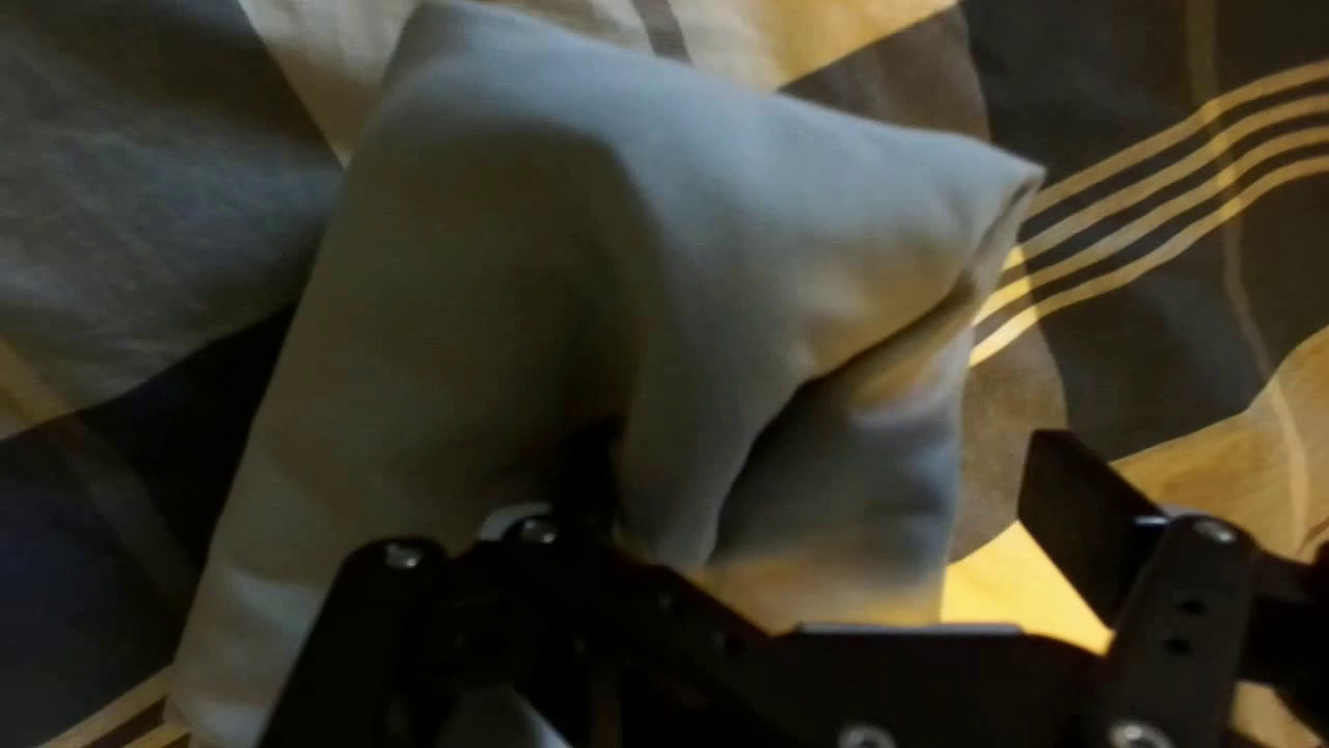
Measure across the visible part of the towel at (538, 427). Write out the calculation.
True size ≈ 12.6 cm
Edge pixels: (280, 356), (948, 541)
Size in pixels = sqrt((948 - 280)^2 + (541 - 356)^2) = 693 px
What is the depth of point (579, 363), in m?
0.133
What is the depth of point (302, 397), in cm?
13.4
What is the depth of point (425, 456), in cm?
13.6
